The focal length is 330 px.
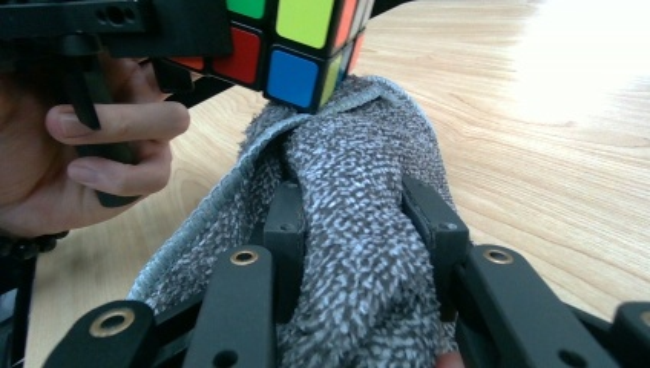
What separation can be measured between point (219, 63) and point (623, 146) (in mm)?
228

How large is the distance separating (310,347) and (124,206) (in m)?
0.178

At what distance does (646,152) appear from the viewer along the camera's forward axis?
0.613ft

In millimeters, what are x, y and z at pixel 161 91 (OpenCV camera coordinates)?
(-89, -51, 183)

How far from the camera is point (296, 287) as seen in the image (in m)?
0.076

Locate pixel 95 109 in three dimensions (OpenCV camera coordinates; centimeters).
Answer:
(-10.1, -3.3, 14.7)

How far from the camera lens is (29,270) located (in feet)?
0.828

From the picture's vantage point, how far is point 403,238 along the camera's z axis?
0.077 m

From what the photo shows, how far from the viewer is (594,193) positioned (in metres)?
0.175

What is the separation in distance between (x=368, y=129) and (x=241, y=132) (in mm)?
263

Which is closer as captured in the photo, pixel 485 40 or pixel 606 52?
pixel 606 52

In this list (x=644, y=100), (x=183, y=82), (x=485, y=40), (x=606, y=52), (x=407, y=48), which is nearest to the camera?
(x=183, y=82)

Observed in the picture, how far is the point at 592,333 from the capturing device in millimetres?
62

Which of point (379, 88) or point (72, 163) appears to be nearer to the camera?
point (379, 88)

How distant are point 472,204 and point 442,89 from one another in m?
0.150

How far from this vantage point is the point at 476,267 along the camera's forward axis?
69 millimetres

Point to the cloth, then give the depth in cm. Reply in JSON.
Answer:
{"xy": [361, 223], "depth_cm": 7.7}

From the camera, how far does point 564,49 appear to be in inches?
11.80
